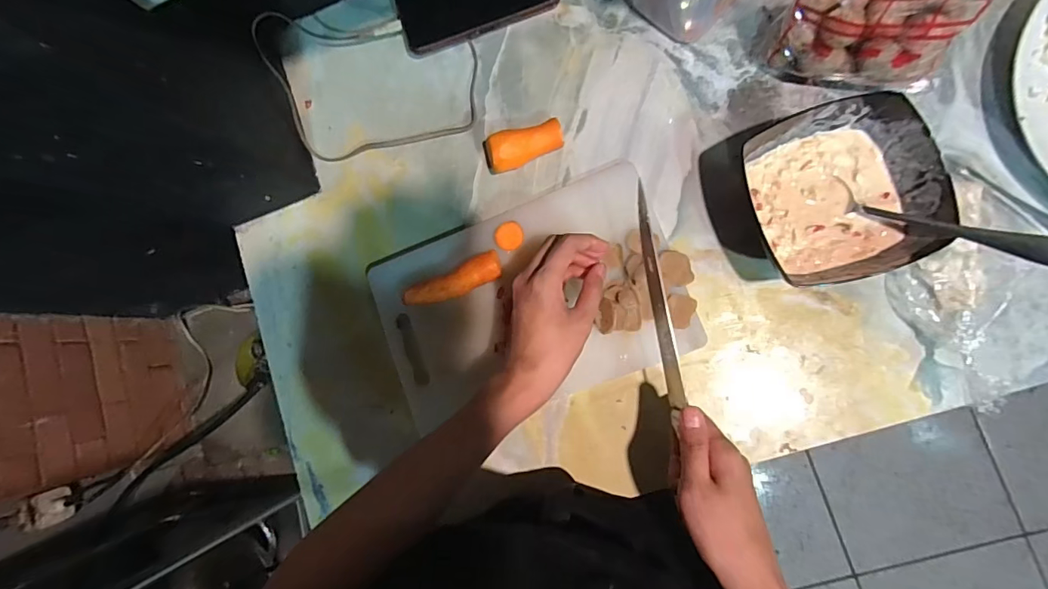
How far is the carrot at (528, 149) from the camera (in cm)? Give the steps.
Endpoints: (485, 155), (563, 136)
True span ≈ 7.9 cm
Span in pixels = sqrt((563 - 485)^2 + (155 - 136)^2) = 80 px
Focal length ≈ 470 px
Distance = focal length * true span / span in pixels = 470 * 7.9 / 80 = 46.4 cm
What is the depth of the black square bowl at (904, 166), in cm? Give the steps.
Endpoints: (760, 231), (951, 179)
True span ≈ 16.9 cm
Span in pixels = sqrt((951 - 760)^2 + (231 - 179)^2) = 198 px
Distance = focal length * true span / span in pixels = 470 * 16.9 / 198 = 40.1 cm
